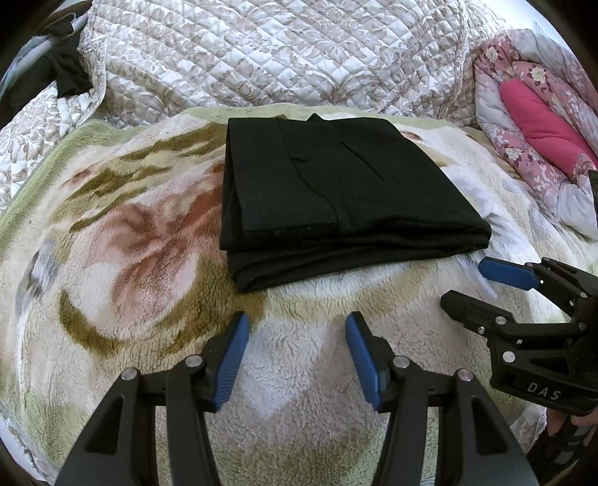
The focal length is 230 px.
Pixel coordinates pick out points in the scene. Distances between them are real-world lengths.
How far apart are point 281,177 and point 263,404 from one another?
0.450 ft

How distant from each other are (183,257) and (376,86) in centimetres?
44.9

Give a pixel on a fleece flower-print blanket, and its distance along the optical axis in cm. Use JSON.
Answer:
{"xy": [142, 262], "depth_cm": 15.2}

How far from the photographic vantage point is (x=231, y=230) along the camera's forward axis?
4.86 inches

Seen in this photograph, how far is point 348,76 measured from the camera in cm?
31.6

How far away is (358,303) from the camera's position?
127 millimetres

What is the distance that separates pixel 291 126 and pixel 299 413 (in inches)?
9.22

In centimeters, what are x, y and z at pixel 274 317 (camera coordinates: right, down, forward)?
(-1.2, 3.3, 12.2)

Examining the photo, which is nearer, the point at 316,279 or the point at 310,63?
the point at 316,279

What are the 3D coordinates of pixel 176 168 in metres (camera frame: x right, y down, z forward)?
(-0.135, -0.100, 0.221)

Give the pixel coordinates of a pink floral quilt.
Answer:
(538,123)

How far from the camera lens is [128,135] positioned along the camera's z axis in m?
0.28

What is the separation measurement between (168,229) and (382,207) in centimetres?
16.6

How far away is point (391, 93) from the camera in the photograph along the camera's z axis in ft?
1.15

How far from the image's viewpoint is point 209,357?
79 millimetres

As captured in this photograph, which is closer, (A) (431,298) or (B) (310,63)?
(A) (431,298)

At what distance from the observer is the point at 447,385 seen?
0.06m

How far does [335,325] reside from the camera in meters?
0.12

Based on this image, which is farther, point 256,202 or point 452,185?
point 452,185

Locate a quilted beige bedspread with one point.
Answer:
(280, 56)
